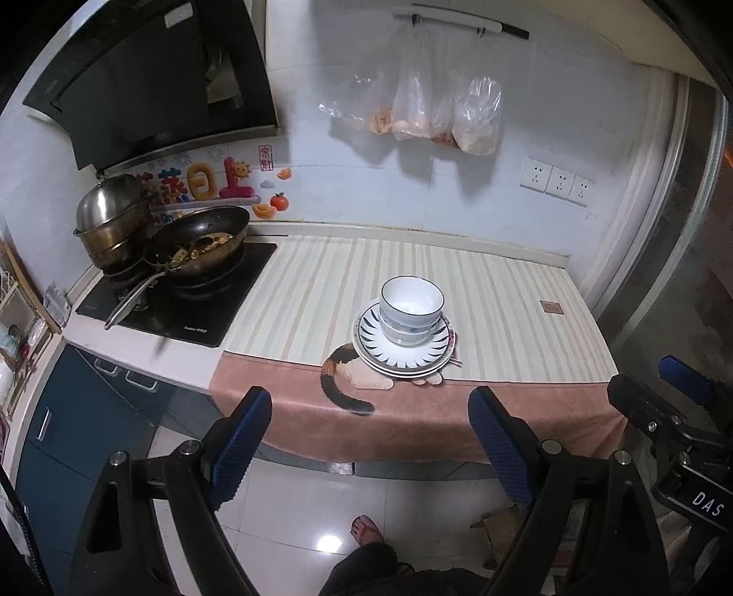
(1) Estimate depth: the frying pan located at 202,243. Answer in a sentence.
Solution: The distance from the camera to the frying pan located at 202,243 comes out to 677 millimetres.
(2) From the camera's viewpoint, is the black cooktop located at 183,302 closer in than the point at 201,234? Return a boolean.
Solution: true
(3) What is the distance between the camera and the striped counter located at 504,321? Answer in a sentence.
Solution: From where the picture was taken, the striped counter located at 504,321 is about 652 millimetres away.
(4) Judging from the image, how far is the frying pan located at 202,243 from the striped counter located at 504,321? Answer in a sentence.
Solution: From the frying pan located at 202,243 to the striped counter located at 504,321 it is 833 millimetres.
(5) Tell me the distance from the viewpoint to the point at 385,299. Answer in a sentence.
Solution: The camera sees the point at 385,299 at a depth of 522 millimetres.
